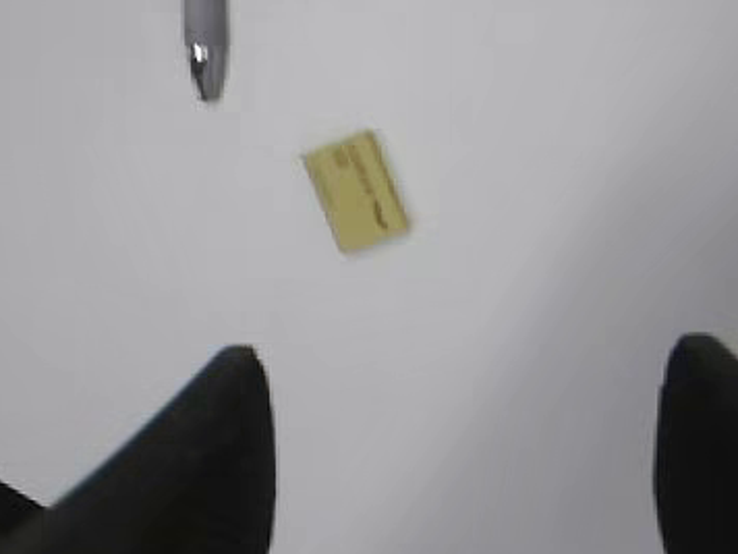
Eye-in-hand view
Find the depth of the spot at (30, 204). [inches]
13 inches or so.
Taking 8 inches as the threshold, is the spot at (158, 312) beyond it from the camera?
Yep.
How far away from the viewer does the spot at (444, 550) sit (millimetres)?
The depth is 324 millimetres.
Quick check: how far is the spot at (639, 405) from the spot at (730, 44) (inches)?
My estimate is 4 inches.
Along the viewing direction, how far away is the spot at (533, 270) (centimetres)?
Maybe 30 centimetres.
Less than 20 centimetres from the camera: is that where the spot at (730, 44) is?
Nope.
